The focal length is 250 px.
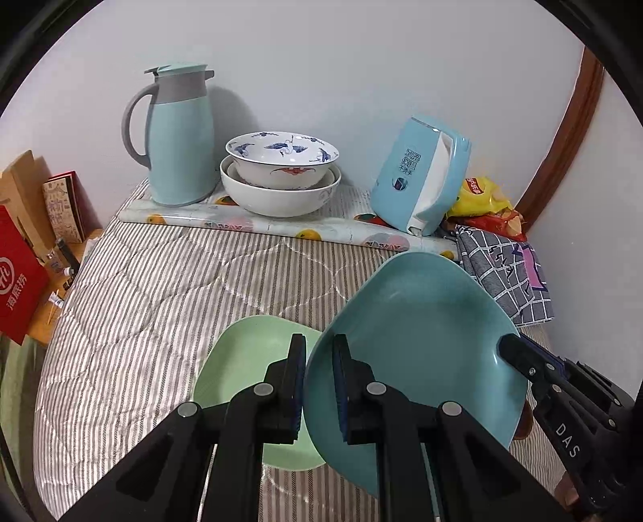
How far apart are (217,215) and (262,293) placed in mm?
144

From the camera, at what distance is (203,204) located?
37.1 cm

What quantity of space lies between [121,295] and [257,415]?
306 mm

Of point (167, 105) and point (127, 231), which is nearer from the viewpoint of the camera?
point (167, 105)

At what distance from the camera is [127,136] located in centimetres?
23.7

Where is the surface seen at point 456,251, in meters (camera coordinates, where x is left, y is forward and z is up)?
(-0.251, 0.395, 0.050)

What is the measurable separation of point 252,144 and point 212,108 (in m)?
0.121

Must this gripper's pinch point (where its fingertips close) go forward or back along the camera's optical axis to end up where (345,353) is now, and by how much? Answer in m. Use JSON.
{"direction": "back", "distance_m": 0.031}

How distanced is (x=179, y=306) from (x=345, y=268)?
230 millimetres

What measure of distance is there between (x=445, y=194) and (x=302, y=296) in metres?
0.244

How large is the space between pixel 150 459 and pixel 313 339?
8.07 inches

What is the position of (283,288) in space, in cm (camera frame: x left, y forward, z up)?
(4.4, 31.2, -1.1)

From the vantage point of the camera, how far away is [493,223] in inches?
16.58

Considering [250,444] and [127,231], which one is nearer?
[250,444]

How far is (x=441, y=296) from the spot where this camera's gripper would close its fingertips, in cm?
8.8

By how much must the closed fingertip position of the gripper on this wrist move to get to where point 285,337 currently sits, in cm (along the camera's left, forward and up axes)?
(3.3, 12.1, -2.6)

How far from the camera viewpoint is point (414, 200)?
1.217ft

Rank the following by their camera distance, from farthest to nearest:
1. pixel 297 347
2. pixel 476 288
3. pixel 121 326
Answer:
pixel 121 326 > pixel 476 288 > pixel 297 347

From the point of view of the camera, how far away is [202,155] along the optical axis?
332mm

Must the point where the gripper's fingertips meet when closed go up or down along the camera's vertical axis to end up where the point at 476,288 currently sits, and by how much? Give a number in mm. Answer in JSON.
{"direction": "up", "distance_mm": 28}

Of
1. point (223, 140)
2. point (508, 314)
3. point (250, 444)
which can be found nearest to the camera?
point (250, 444)

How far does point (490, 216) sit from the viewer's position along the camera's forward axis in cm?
42.5

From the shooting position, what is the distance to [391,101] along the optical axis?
36.6 centimetres

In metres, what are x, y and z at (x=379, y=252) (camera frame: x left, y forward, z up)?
(-0.100, 0.389, 0.043)

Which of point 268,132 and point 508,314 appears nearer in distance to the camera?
point 508,314

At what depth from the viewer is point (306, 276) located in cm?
33.0

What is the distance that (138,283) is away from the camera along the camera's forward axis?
0.884 ft
